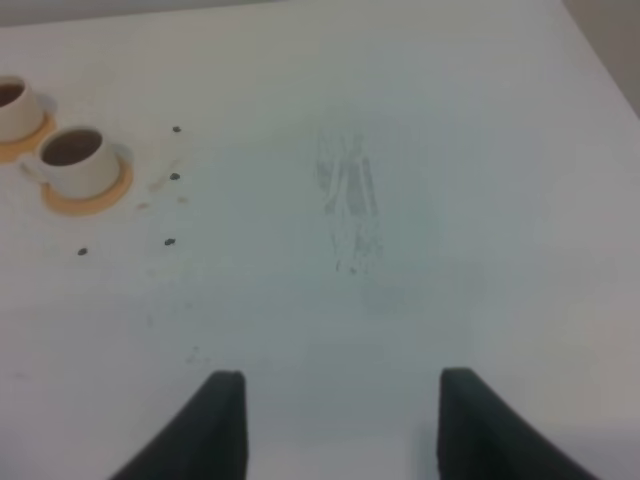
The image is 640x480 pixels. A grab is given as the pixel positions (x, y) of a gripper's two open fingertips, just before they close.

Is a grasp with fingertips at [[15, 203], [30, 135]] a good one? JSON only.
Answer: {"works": false, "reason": "slips"}

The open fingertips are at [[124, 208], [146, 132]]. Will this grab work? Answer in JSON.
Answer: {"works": false, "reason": "slips"}

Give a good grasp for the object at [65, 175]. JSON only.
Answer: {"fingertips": [[21, 187], [129, 154]]}

